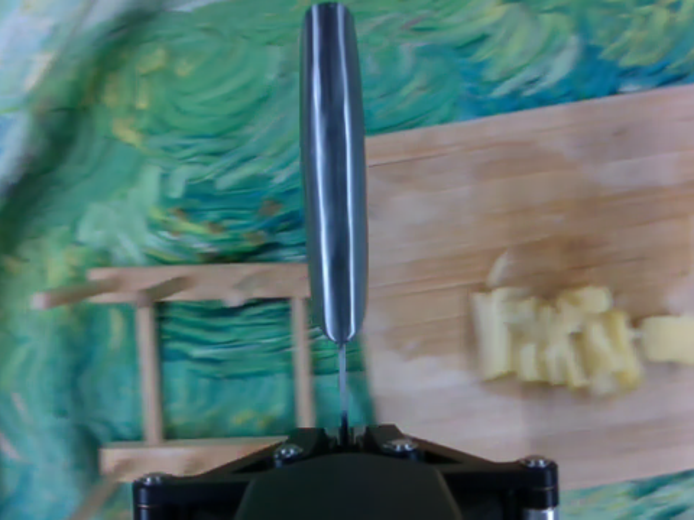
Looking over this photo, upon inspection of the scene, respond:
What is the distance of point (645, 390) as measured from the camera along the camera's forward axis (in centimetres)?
38.5

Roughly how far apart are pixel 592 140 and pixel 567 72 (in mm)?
45

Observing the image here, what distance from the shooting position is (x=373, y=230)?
0.382 meters

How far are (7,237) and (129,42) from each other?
13.5 centimetres

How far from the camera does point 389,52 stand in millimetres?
393

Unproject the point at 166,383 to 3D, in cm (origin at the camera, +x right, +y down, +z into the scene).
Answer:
(-10.9, 7.5, 39.4)

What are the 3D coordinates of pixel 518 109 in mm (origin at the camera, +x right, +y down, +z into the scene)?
(103, -91, 394)

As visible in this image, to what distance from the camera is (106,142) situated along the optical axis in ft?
1.275

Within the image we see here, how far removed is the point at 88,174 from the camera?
388 millimetres

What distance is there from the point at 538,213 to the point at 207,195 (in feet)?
0.646

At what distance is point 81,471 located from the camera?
0.392 metres

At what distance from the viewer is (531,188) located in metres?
0.383

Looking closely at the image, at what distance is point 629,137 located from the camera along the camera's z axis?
384 mm

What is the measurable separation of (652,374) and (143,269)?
308 millimetres

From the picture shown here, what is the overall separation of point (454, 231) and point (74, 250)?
22.6cm

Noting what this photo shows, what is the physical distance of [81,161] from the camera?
1.271 ft

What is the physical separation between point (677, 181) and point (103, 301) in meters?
0.344

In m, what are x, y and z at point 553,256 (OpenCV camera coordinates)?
(0.121, -0.002, 0.384)
